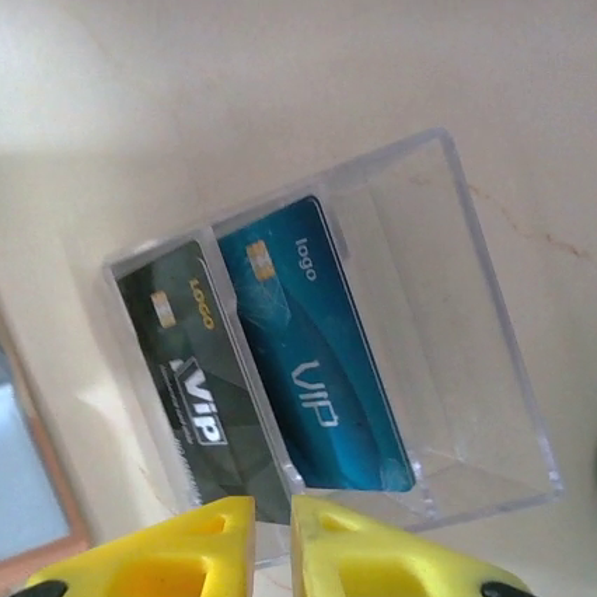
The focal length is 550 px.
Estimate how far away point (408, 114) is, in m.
0.196
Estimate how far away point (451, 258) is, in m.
0.200
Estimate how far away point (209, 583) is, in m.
0.064
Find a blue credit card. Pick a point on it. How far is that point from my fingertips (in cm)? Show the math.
Where the fingertips would meet: pixel (274, 523), depth ≈ 9.4 cm
Blue credit card: pixel (299, 316), depth ≈ 16.0 cm
Ahead = object depth − fingertip depth = 16.0 − 9.4 = 6.6 cm
Right of the fingertips ≈ 0.8 cm
Down from the fingertips ≈ -3.7 cm
Total distance = √(ahead² + right² + down²) = √(6.6² + 0.8² + (-3.7)²) = 7.6 cm
